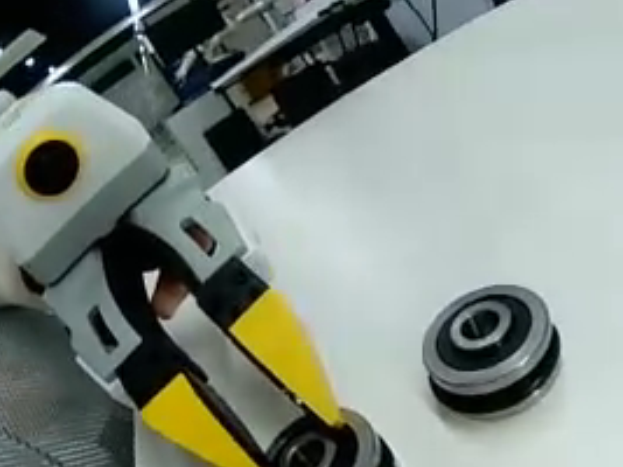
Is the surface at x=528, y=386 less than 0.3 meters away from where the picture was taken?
yes
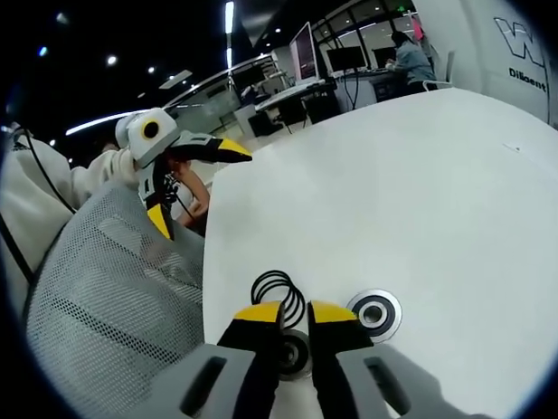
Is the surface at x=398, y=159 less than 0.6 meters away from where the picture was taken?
yes
